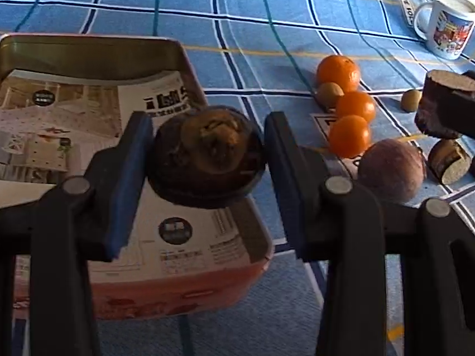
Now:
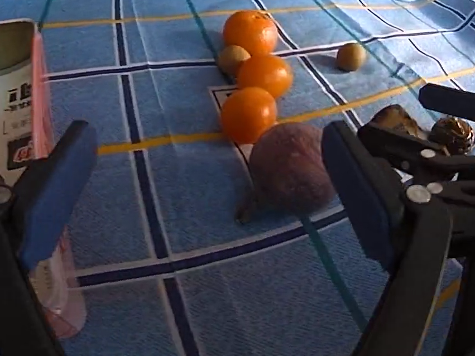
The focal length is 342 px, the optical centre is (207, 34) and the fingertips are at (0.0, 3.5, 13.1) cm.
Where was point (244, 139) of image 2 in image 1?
[348, 154]
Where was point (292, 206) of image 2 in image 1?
[394, 196]
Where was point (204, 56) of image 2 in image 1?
[302, 88]
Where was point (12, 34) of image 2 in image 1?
[148, 48]
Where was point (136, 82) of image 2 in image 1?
[254, 104]
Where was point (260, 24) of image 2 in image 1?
[350, 67]
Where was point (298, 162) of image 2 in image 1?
[400, 164]
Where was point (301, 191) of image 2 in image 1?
[401, 185]
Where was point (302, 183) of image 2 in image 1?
[402, 179]
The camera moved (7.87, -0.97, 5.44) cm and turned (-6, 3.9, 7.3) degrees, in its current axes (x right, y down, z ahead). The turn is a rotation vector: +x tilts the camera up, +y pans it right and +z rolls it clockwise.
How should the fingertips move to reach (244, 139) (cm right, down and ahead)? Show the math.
Match in image 1: (348, 154)
Lens distortion: too large to triangulate
Estimated depth ≈ 19.7 cm
Right of the camera ≈ 2.2 cm
Down from the camera ≈ 6.3 cm
Offset = (right, down, depth) - fingertips = (2.2, 6.3, 19.7) - (0.0, 3.5, 13.1) = (2.2, 2.8, 6.6) cm
Between the fingers? no
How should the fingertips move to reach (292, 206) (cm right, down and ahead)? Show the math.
Match in image 1: (394, 196)
Lens distortion: too large to triangulate
Estimated depth ≈ 14.3 cm
Right of the camera ≈ 4.0 cm
Down from the camera ≈ 8.1 cm
Offset = (right, down, depth) - fingertips = (4.0, 8.1, 14.3) - (0.0, 3.5, 13.1) = (4.0, 4.6, 1.2) cm
Between the fingers? no
